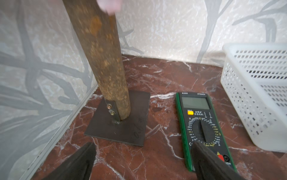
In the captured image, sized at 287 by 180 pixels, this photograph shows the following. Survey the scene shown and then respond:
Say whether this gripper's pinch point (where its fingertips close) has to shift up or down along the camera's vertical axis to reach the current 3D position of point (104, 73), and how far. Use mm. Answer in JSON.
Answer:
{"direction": "up", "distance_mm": 73}

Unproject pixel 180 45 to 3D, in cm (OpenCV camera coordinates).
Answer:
(15.7, -16.7, 41.4)

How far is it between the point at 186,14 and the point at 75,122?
1.505 ft

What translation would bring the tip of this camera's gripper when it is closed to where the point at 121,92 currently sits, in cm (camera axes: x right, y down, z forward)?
(-4.1, -4.5, 9.9)

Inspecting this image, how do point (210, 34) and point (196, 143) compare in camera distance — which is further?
point (210, 34)

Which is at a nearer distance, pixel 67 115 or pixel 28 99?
pixel 28 99

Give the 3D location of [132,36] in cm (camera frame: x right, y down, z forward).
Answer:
(-4.3, -21.6, 43.9)

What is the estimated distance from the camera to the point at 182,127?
0.222m

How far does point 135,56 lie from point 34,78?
332 millimetres

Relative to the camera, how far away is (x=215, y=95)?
0.300 meters

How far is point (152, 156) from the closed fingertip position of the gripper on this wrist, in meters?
0.138

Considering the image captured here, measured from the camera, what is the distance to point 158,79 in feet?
1.159

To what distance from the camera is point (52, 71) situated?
0.261 metres

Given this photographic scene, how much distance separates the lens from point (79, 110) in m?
0.281

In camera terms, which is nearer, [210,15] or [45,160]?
[45,160]

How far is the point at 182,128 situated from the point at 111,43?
0.680ft

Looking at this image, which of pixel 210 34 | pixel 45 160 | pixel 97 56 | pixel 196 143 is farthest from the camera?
pixel 210 34

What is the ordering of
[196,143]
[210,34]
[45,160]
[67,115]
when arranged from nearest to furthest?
[196,143], [45,160], [67,115], [210,34]

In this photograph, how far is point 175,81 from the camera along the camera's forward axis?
343 millimetres

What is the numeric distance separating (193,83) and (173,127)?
0.542 feet

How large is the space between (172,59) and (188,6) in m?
0.182

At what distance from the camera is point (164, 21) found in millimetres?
371

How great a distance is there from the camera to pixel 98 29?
10.9 cm

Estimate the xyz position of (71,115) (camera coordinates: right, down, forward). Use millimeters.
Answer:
(-230, 78, 323)

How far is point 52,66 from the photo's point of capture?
26.1cm

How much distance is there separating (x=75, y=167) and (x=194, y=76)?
1.248 ft

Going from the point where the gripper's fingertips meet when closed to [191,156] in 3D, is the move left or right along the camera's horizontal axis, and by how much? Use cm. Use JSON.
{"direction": "right", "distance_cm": 8.8}
